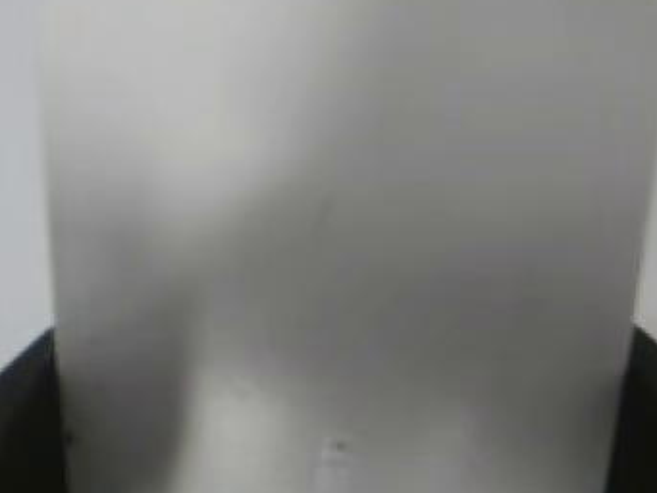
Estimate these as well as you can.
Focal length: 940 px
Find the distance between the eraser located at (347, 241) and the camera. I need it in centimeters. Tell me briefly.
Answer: The estimated depth of the eraser located at (347, 241) from the camera is 9.7 cm.
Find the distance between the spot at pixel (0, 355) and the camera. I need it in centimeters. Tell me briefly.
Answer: The estimated depth of the spot at pixel (0, 355) from the camera is 23.0 cm.
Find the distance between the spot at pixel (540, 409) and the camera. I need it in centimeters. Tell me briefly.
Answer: The estimated depth of the spot at pixel (540, 409) from the camera is 10.6 cm.
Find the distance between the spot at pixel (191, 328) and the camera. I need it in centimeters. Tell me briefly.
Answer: The estimated depth of the spot at pixel (191, 328) from the camera is 10.0 cm.
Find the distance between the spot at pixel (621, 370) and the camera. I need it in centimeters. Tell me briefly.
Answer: The estimated depth of the spot at pixel (621, 370) from the camera is 10.4 cm.
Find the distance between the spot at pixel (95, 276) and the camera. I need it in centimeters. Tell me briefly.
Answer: The estimated depth of the spot at pixel (95, 276) from the camera is 9.9 cm.
